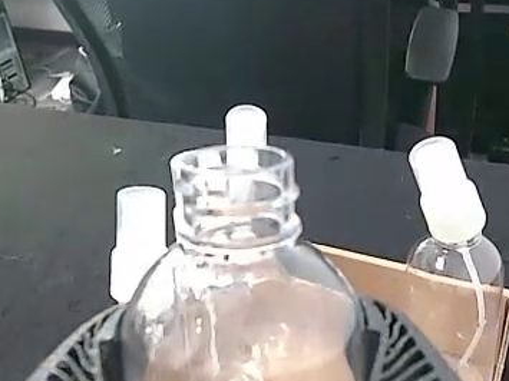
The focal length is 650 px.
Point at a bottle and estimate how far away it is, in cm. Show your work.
Position in the image: (244, 361)
Opposite edges: (123, 349), (361, 346)
Size in the image = √((361 - 123)² + (349 - 346)²) = 238 px
Physical size ≈ 4.2 cm
Depth = focal length × physical size / size in the image = 650 × 4.2 / 238 = 11.5 cm
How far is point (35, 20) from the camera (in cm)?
247.5
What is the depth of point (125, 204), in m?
0.24
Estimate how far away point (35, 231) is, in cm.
49.8
